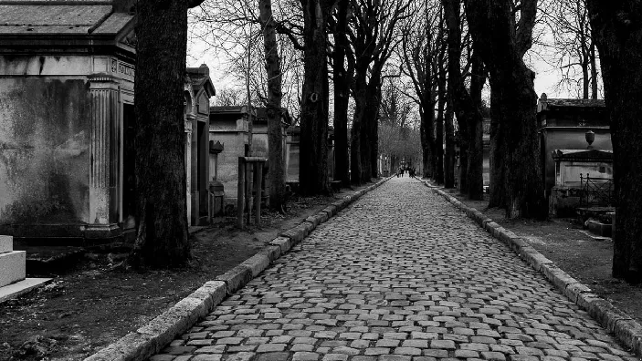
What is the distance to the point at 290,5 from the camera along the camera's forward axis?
28.1 meters

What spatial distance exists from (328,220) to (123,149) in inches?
286

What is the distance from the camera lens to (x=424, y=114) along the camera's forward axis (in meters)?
46.1

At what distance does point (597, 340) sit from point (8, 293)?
17.6 ft

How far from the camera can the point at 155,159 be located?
9.04 metres

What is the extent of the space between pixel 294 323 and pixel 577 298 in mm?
3001

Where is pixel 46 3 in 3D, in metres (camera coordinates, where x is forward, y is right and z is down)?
(12.49, -4.35, -2.83)

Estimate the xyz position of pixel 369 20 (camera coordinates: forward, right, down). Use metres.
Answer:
(31.48, 2.06, -6.73)

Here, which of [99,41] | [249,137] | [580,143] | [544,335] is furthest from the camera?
[580,143]

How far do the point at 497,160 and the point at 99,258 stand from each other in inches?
479

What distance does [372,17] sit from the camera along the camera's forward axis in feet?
103

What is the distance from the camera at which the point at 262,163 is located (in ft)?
48.6

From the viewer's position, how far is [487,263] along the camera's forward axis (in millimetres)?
10367

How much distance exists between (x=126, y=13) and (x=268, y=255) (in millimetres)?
4482

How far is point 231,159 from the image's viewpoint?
2546cm

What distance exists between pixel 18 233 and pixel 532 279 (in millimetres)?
7151

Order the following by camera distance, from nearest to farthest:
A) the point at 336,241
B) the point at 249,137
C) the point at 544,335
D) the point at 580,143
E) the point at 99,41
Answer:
1. the point at 544,335
2. the point at 99,41
3. the point at 336,241
4. the point at 249,137
5. the point at 580,143

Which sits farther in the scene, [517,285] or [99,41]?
[99,41]

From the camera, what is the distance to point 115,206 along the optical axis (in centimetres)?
1119

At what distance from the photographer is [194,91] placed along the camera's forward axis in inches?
577

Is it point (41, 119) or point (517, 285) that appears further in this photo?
point (41, 119)

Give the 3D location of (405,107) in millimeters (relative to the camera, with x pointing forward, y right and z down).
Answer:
(60969, 6985, -6023)

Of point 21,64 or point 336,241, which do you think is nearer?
point 21,64
